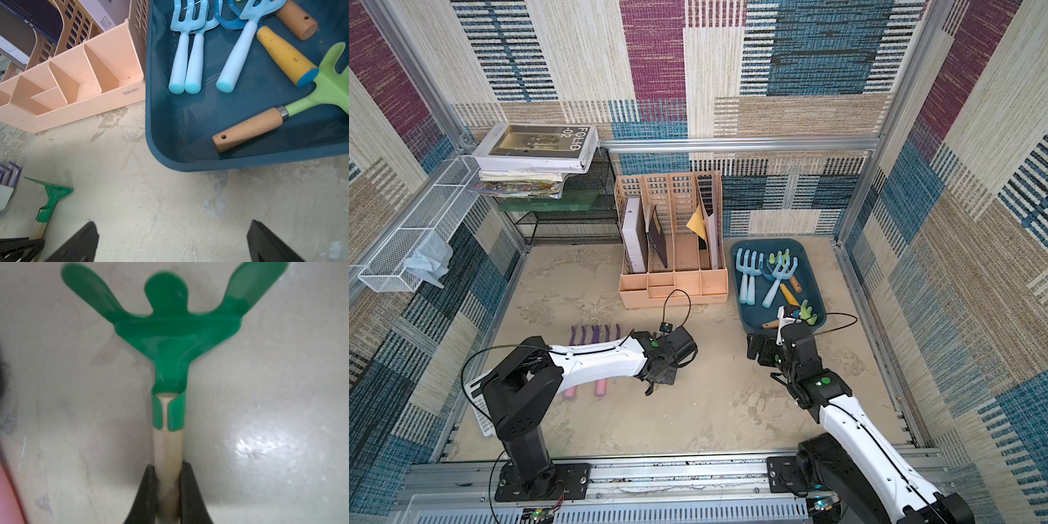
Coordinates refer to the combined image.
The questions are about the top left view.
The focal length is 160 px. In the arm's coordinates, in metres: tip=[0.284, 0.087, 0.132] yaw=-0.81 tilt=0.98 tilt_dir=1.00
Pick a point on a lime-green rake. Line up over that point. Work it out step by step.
Lime-green rake: at (345, 90)
Where the gripper would land: (205, 234)
Error right in the picture: about 0.167 m
Error up in the picture: about 0.131 m
Picture right, in the arm's axes = (cos(yaw), sin(yaw)) = (cos(-0.81), sin(-0.81)) = (0.689, -0.724)
Picture up, in the arm's axes = (-sin(yaw), cos(yaw)) = (0.724, 0.689)
Move = error right * picture right + error up * picture up = 0.167 * (0.689, -0.724) + 0.131 * (0.724, 0.689) = (0.210, -0.031) m
Goal = tip + move = (0.284, 0.087) + (0.210, -0.031) = (0.494, 0.056) m
Length of the move = sqrt(0.210^2 + (-0.031)^2) = 0.212 m
Lined up before the move (within 0.02 m)? 0.212 >= 0.02, so no
